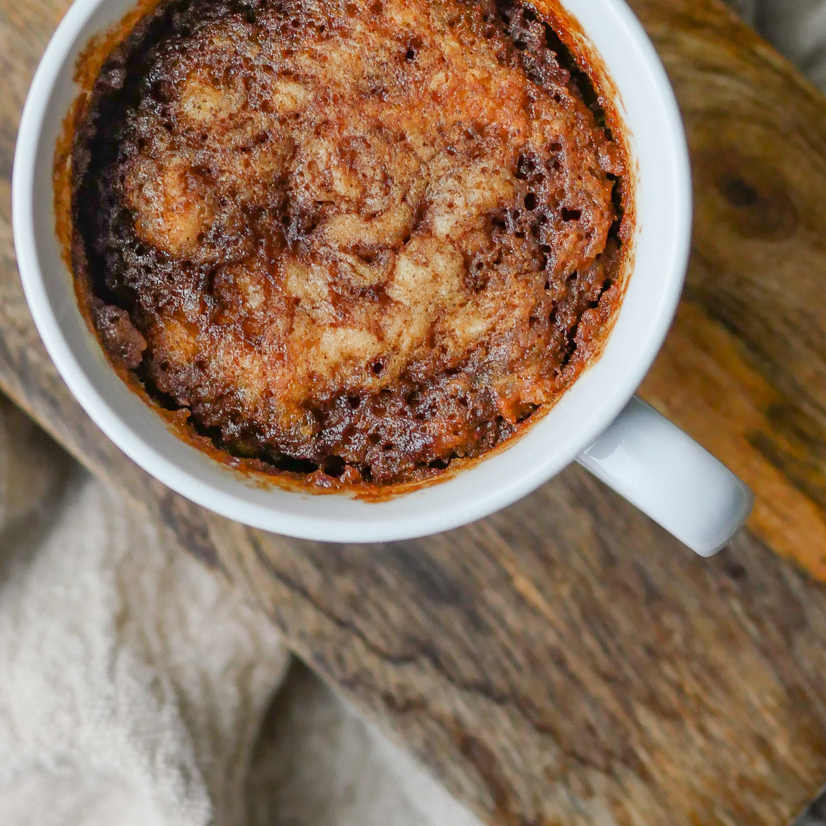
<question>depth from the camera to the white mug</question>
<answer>around 8.4 inches</answer>
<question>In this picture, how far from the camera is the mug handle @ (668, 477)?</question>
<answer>around 8.1 inches</answer>
